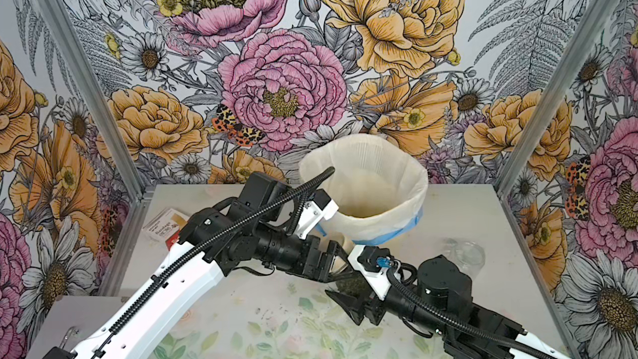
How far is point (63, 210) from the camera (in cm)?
89.9
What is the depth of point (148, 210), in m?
1.19
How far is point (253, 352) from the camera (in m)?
0.89
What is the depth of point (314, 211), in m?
0.63
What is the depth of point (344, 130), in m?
1.11
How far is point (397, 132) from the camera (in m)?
1.12
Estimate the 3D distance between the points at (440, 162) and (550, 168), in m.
0.30
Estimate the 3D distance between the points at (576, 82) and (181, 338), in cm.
115.1
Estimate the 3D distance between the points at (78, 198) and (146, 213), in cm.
24.4
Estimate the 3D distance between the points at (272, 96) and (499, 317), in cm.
76.8
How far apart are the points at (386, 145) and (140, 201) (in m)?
0.81
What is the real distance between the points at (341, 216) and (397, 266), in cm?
23.5
